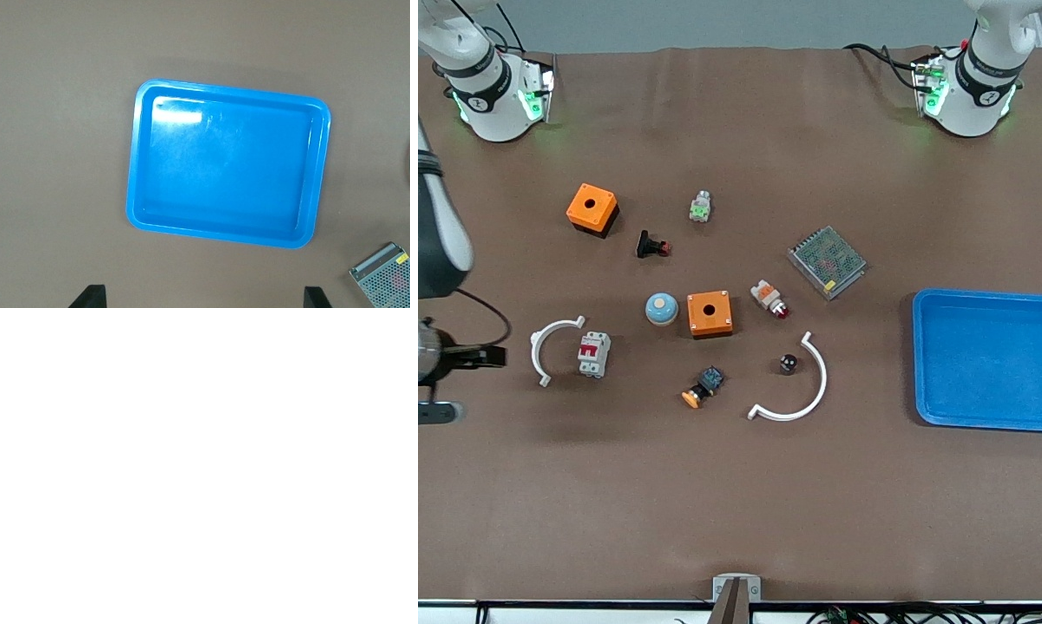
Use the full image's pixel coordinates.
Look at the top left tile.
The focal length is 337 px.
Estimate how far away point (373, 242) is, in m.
0.620
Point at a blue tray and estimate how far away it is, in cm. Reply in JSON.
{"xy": [227, 174], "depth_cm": 60.9}
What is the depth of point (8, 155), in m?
0.612
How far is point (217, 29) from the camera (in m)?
0.580
